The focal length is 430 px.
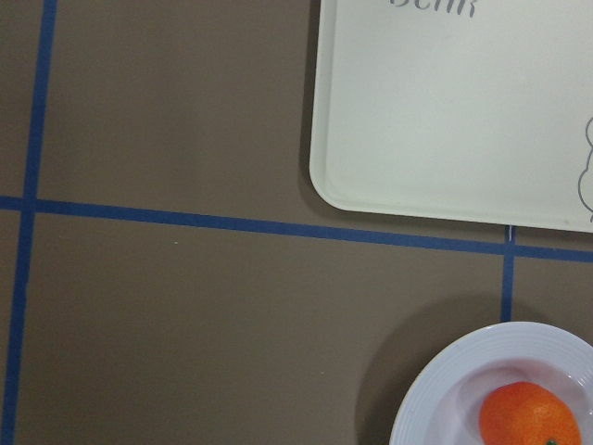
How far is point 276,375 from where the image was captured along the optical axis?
1.172 ft

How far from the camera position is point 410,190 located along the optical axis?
374mm

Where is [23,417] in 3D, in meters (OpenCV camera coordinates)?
(-0.213, 0.151, 0.334)

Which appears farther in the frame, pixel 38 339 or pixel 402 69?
pixel 402 69

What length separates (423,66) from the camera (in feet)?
1.241

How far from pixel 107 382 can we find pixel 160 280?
0.090 meters

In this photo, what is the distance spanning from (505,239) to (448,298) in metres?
0.074

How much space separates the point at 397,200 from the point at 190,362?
0.220 metres

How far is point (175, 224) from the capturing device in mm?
352

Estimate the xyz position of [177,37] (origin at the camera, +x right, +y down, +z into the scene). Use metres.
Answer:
(-0.099, -0.155, 0.357)

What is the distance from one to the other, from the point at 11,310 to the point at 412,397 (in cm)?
32.3

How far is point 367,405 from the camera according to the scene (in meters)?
0.365

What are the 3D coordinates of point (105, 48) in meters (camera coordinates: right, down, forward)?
(-0.156, -0.143, 0.350)

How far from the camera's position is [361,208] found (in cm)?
36.7

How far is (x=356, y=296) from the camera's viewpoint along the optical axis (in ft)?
1.205

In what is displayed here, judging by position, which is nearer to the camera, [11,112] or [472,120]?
[11,112]

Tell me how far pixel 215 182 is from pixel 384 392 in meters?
0.229

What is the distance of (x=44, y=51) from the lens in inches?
13.57

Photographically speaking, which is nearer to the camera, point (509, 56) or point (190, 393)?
point (190, 393)

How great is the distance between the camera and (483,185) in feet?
1.250

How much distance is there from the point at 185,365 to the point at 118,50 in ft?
0.863
